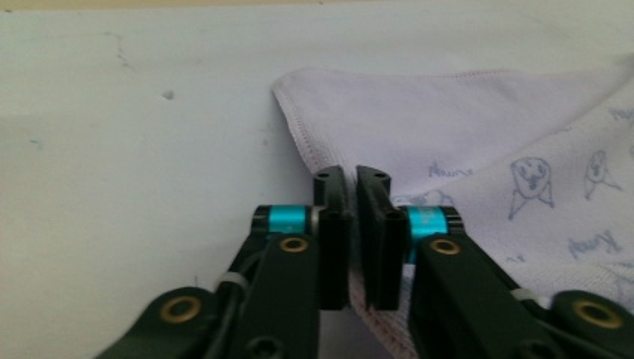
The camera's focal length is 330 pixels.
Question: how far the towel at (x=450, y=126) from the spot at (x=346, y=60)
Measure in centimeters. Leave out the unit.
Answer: 8.1

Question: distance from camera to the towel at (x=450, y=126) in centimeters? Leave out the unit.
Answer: 16.9

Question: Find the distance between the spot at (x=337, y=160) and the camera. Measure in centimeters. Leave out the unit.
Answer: 12.7

